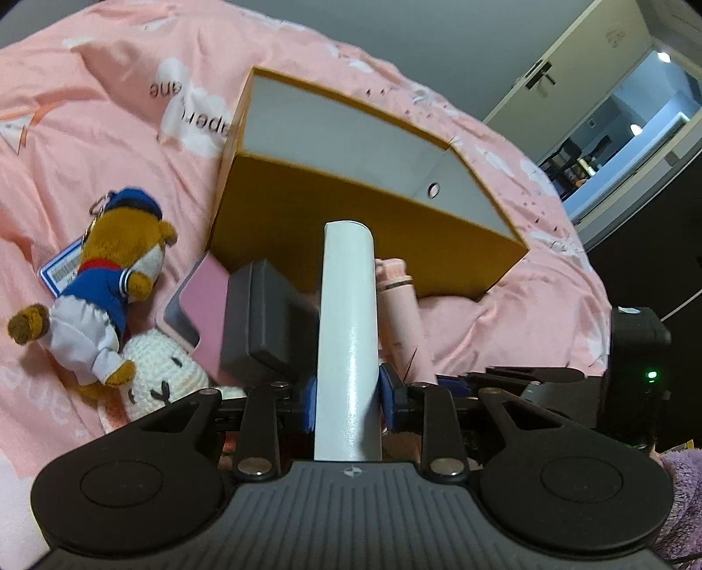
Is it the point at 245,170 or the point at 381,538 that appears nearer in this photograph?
the point at 381,538

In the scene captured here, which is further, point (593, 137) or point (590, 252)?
point (593, 137)

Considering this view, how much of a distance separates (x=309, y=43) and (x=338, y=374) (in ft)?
2.54

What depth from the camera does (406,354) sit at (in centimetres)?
23.4

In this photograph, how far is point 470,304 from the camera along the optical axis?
0.33 metres

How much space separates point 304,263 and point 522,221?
0.68 m

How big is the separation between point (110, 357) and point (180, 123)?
299 mm

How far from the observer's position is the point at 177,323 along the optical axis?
175mm

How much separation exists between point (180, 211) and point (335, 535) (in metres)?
0.28

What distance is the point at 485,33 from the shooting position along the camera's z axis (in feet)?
4.65

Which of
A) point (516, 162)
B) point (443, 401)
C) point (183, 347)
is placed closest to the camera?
point (443, 401)

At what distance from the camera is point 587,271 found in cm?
70.0

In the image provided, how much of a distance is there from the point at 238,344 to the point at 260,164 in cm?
10.6

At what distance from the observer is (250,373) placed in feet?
0.59

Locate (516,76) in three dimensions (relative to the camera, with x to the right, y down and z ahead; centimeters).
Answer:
(110.8, -145.2, 163.2)

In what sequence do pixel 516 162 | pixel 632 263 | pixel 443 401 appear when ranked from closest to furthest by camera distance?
pixel 443 401 < pixel 516 162 < pixel 632 263

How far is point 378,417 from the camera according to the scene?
0.12 metres

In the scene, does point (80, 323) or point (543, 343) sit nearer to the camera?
point (80, 323)

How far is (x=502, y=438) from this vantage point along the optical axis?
2.62 inches

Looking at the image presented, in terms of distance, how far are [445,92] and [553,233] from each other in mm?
1536

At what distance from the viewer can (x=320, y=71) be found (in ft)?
1.43

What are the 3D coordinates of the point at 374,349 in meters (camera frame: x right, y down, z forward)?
(0.010, 0.024, 0.141)

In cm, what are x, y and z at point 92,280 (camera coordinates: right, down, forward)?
(-13.8, -0.7, 13.4)
